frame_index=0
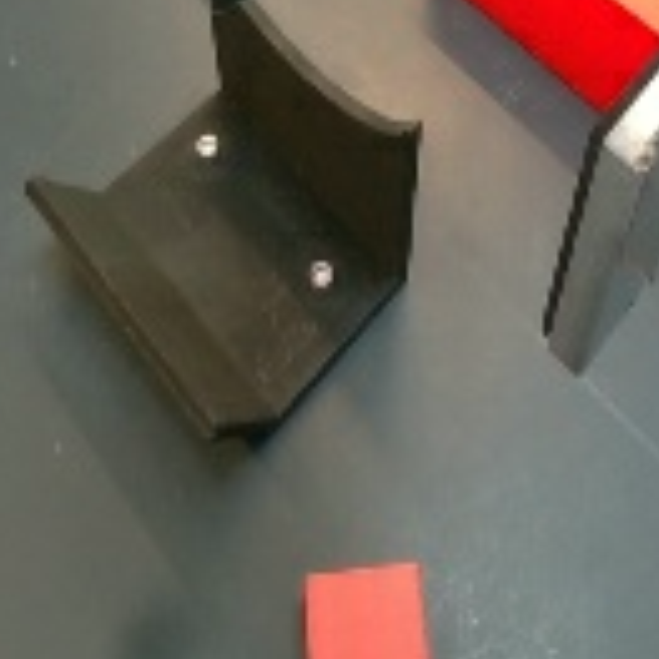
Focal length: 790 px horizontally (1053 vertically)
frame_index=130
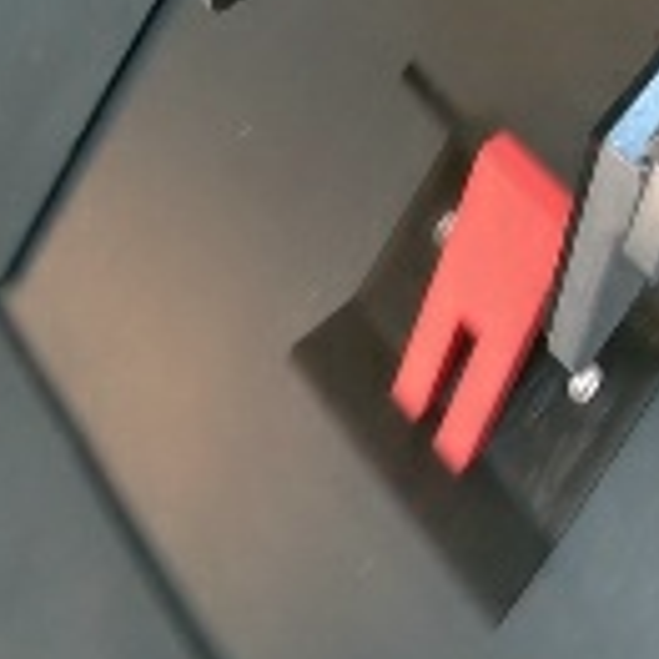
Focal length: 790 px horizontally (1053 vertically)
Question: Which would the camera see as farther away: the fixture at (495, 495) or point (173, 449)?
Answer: point (173, 449)

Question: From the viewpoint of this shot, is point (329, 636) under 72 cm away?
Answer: yes

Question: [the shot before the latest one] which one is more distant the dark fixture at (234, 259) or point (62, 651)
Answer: the dark fixture at (234, 259)

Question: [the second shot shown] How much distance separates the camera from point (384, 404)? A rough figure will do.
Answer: about 33 cm

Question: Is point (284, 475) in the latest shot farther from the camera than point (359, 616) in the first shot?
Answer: yes

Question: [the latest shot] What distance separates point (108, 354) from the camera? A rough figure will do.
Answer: about 43 cm

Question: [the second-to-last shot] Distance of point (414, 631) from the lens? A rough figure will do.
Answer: about 27 cm

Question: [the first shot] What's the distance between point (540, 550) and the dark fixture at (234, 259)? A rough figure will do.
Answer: about 15 cm

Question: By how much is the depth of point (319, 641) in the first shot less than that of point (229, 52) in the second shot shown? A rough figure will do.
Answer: 14 cm

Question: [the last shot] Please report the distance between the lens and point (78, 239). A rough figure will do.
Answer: about 44 cm

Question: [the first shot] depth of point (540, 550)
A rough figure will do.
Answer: about 29 cm

